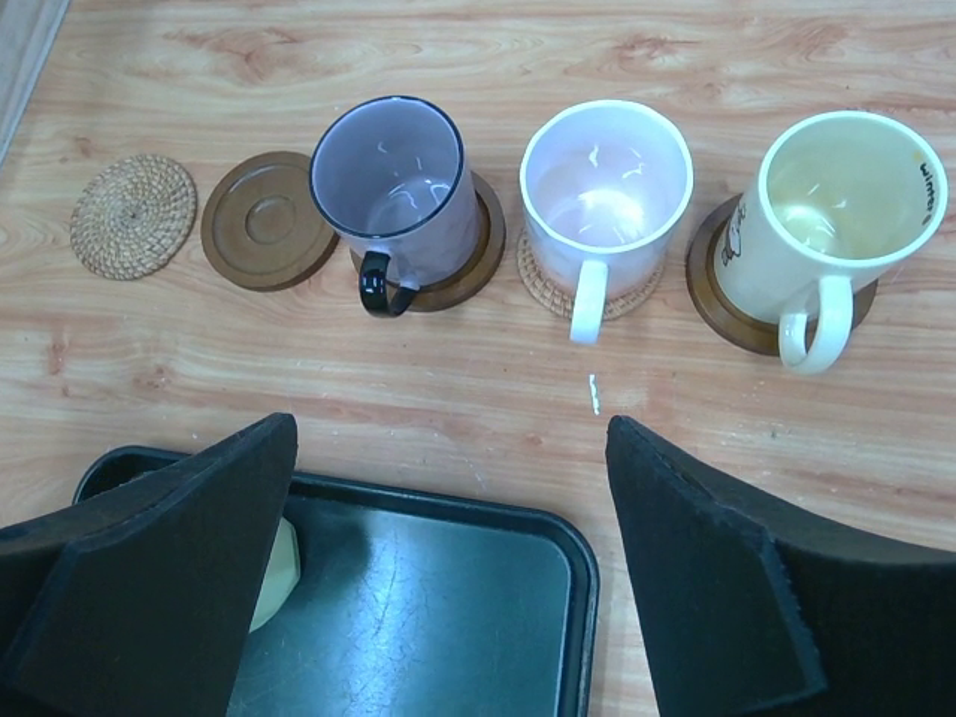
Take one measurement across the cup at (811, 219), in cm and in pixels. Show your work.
Actual size ≈ 7.2 cm
Edges: (757, 177), (882, 274)
Size in the image = √((882 - 757)² + (274 - 177)²) = 158 px
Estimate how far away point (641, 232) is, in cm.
36.5
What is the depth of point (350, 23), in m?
0.471
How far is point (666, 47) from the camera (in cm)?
42.0
